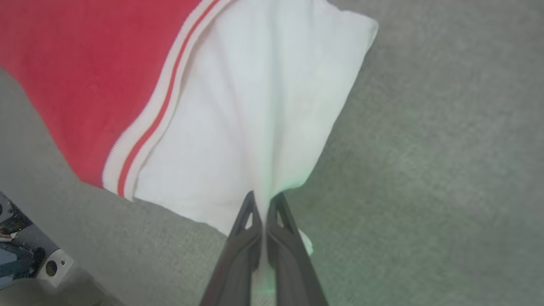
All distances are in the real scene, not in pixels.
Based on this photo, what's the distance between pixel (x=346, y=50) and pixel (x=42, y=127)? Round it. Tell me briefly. The distance separating pixel (x=346, y=50) and pixel (x=42, y=127) is roughly 21 centimetres.
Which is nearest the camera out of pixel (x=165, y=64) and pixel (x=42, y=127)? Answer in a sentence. In the depth comparison of pixel (x=165, y=64) and pixel (x=42, y=127), the closer one is pixel (x=165, y=64).
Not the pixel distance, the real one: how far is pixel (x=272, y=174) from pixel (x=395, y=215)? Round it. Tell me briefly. Going straight from pixel (x=272, y=174) to pixel (x=395, y=215) covers 7 centimetres.
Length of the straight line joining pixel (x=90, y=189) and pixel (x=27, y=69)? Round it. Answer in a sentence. The actual distance between pixel (x=90, y=189) and pixel (x=27, y=69) is close to 9 centimetres.
